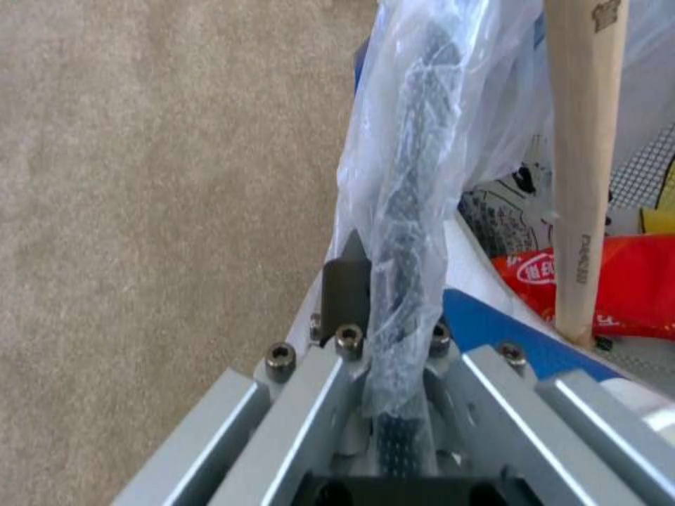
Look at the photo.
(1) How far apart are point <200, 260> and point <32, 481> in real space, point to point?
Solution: Estimated: 24.4 cm.
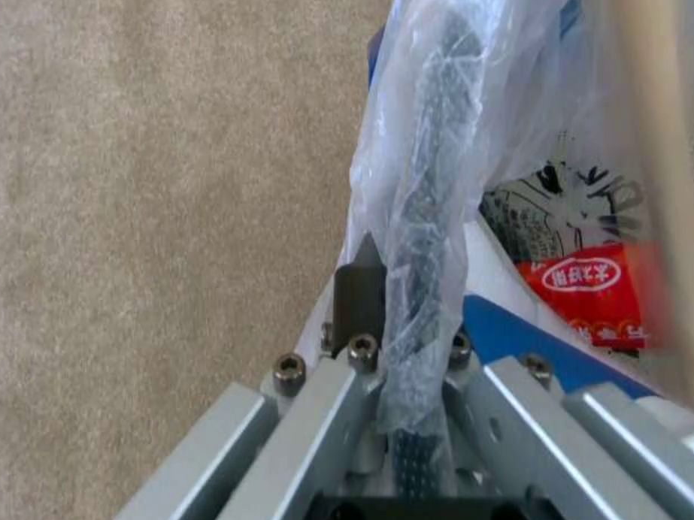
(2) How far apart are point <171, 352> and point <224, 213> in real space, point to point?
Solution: Estimated: 14.2 cm.
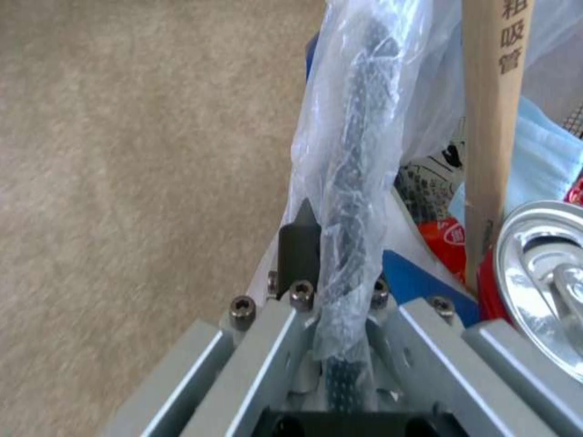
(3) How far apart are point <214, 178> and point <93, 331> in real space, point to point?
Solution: Estimated: 21.8 cm.
